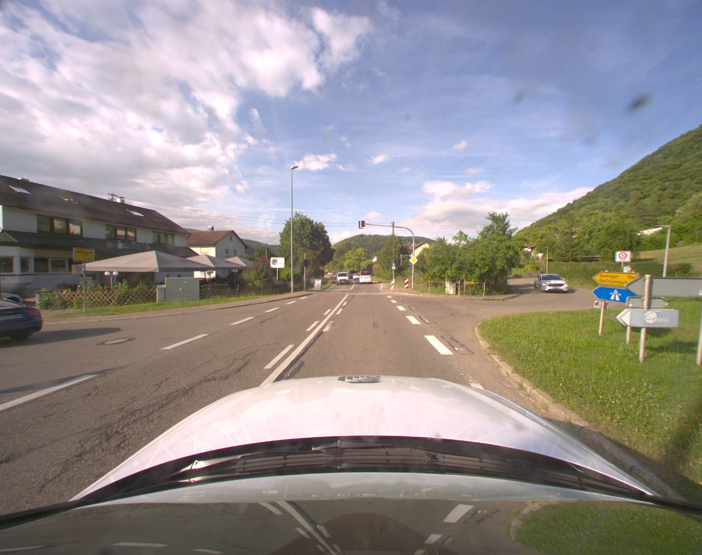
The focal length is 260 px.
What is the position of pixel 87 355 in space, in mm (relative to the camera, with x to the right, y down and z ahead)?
(-5808, 1701, 5684)

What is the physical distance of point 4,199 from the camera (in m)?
19.2

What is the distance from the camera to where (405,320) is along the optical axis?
28.4 ft

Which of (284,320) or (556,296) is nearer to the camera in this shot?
(284,320)

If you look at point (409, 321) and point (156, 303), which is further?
point (156, 303)

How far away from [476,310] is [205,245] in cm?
4454

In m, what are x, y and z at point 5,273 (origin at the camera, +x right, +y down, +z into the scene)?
(-26.29, -0.22, 19.71)

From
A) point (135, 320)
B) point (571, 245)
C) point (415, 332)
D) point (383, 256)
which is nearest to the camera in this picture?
point (415, 332)

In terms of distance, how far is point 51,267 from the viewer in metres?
21.6

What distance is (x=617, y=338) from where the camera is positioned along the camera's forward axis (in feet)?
19.9

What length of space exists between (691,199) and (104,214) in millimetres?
90473

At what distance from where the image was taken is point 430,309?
11186 mm

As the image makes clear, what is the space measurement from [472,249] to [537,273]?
107 ft

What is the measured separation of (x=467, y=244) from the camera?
70.8 ft

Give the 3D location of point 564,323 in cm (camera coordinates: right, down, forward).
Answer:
(606, 138, 764)

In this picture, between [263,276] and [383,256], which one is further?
[383,256]

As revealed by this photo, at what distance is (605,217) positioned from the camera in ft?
163

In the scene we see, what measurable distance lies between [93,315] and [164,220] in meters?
25.7

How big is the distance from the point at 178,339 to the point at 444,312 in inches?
351

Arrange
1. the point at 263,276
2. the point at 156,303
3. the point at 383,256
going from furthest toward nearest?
the point at 383,256 > the point at 263,276 > the point at 156,303

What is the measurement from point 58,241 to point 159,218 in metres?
13.4

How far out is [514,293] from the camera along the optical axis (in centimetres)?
2121

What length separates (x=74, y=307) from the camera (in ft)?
51.2
